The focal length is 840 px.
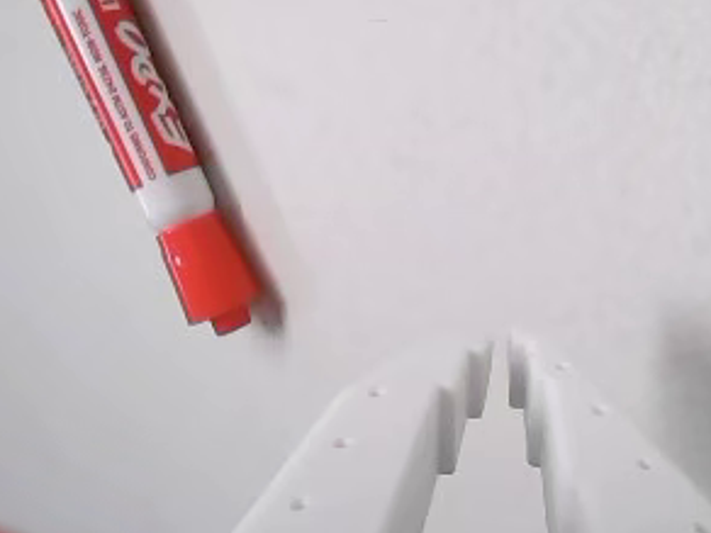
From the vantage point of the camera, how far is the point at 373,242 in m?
0.181

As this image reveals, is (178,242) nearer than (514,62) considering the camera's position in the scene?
No

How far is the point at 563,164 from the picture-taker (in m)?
0.138

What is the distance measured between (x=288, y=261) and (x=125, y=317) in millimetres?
89

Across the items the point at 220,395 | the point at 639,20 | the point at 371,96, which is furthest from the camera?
the point at 220,395

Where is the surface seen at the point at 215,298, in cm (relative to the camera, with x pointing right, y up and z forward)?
(-3.3, -0.7, 20.6)

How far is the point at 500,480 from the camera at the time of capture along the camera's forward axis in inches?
7.34

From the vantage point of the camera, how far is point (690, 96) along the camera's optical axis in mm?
117

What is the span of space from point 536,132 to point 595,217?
0.017 m

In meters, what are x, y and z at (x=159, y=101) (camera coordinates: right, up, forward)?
(-0.045, 0.039, 0.203)

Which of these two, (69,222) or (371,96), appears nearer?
(371,96)

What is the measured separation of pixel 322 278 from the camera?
197 mm

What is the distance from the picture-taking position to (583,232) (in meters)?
0.140

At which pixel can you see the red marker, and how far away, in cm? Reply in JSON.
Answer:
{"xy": [125, 79], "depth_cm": 20.0}

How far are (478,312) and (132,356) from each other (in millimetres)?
149

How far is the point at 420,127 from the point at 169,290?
11.5 centimetres

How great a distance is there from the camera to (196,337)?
249 millimetres

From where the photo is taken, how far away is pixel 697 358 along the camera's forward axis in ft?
0.432
